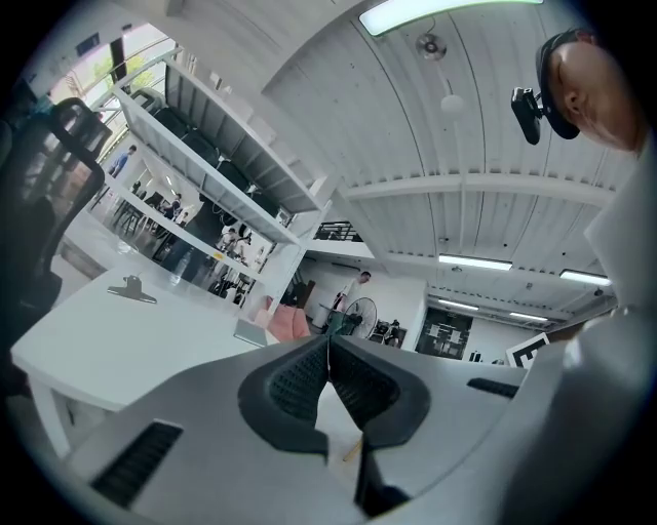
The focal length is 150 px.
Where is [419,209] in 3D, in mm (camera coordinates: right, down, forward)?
(1542, -880, 2377)

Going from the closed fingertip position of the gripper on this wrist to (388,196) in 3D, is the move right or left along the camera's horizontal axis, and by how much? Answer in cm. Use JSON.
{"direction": "right", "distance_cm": 100.8}

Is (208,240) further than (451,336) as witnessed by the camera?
No

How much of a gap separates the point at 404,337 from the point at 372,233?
3.137 m

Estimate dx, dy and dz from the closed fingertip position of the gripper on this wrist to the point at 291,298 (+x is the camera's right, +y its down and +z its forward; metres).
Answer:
(-1.496, 1.439, 5.845)

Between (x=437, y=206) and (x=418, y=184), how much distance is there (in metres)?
0.647

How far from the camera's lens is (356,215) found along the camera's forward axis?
9.737ft

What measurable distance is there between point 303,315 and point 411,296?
146.28 inches

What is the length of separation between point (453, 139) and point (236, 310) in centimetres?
301.6

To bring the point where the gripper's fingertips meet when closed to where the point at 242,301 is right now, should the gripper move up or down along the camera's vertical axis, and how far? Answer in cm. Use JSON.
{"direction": "down", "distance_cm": 43.9}

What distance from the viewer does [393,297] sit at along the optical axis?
470.1cm

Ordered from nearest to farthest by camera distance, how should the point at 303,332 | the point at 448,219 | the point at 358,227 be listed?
1. the point at 303,332
2. the point at 448,219
3. the point at 358,227

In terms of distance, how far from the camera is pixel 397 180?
2.041 m

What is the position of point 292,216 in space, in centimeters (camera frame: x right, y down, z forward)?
(-49.3, -59.5, 201.8)

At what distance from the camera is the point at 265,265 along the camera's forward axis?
182.2cm

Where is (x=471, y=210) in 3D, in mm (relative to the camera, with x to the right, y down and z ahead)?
(2163, -766, 1816)

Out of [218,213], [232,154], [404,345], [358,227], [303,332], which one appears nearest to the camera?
[232,154]

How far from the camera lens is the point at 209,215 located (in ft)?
4.707

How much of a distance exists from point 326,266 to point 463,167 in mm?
5892

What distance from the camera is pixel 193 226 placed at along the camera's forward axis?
4.555 ft

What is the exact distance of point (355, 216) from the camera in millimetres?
2959

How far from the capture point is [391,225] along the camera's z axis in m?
3.092

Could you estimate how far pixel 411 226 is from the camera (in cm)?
282.9

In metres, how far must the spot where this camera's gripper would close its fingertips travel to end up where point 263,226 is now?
1.577

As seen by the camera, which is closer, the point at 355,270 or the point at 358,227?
the point at 358,227

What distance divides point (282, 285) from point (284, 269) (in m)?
0.368

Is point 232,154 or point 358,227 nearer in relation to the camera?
point 232,154
